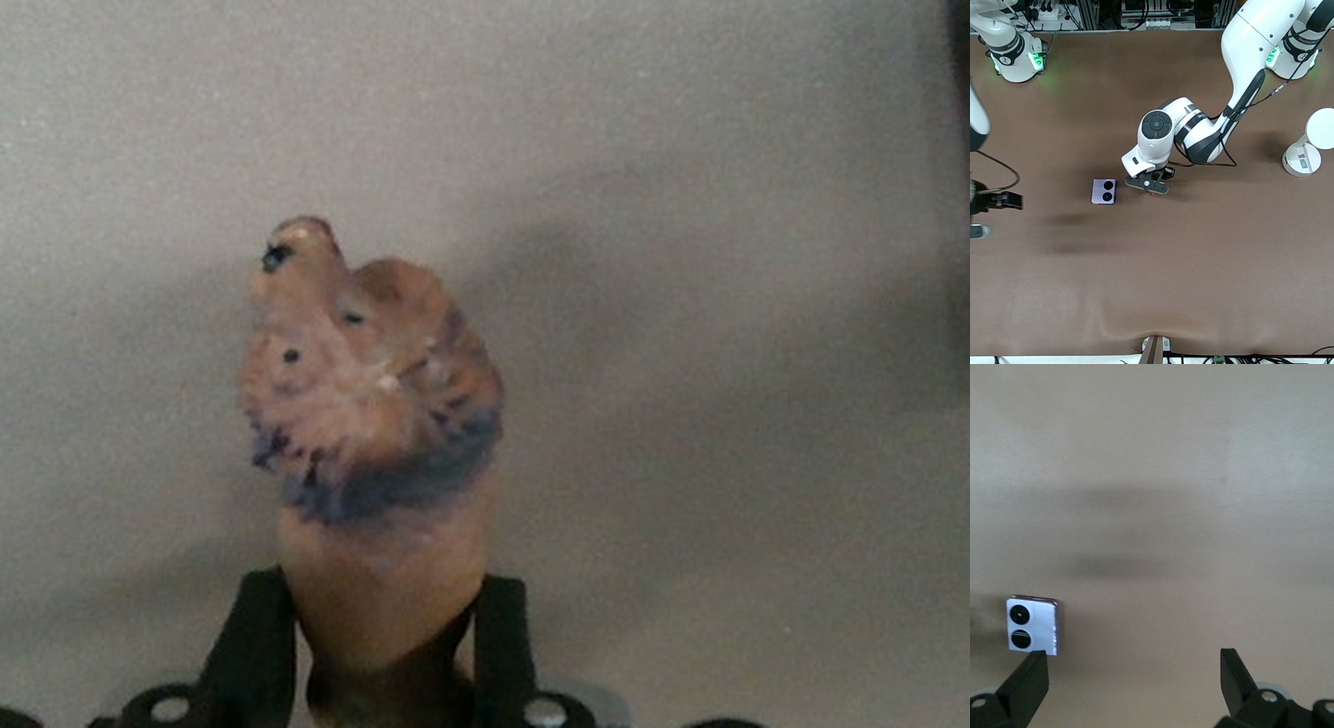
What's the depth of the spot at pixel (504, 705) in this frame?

4.9 inches

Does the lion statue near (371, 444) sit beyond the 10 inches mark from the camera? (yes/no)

no

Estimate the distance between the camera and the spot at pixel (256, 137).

6.7 inches

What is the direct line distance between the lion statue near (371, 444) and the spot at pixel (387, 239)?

2.7 inches

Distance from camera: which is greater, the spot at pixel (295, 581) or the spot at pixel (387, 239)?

the spot at pixel (387, 239)

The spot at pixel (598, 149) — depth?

7.0 inches

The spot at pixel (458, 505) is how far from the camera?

5.1 inches

